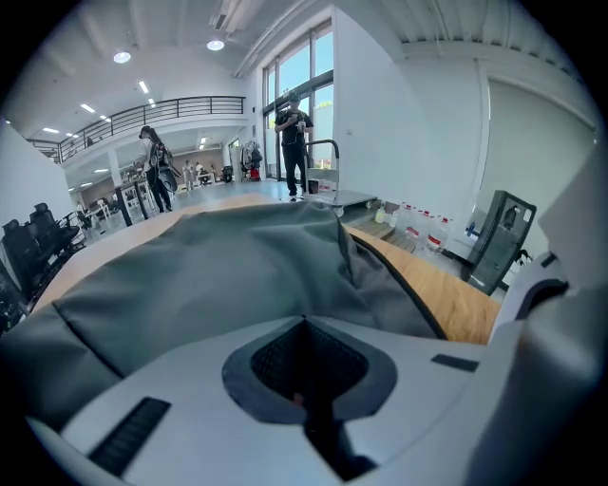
<question>in the picture how much farther away the spot at pixel 205,168 is than the spot at pixel 390,122</question>
<answer>by 378 cm</answer>
<question>What is the distance between the camera and the spot at pixel 281,168?</question>
<answer>452 cm from the camera.</answer>
<question>The spot at pixel 430,261 vs the spot at pixel 378,197: is the first one nearer the camera? True or false?</question>
<answer>true</answer>
<question>Work out which of the spot at pixel 256,196 and the spot at pixel 277,117 is closer to the camera.</question>
<answer>the spot at pixel 256,196</answer>
